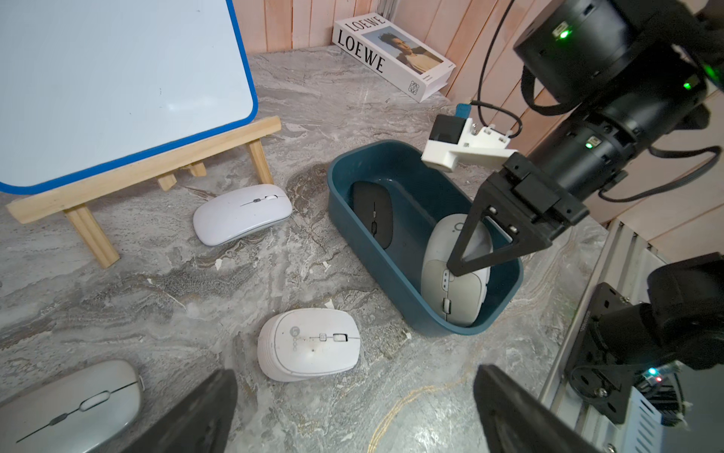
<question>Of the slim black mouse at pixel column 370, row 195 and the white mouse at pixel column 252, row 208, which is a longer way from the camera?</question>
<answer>slim black mouse</answer>
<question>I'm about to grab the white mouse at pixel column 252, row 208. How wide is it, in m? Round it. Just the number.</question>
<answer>0.05</answer>
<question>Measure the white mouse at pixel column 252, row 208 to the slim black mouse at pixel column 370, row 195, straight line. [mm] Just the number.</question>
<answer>153</answer>
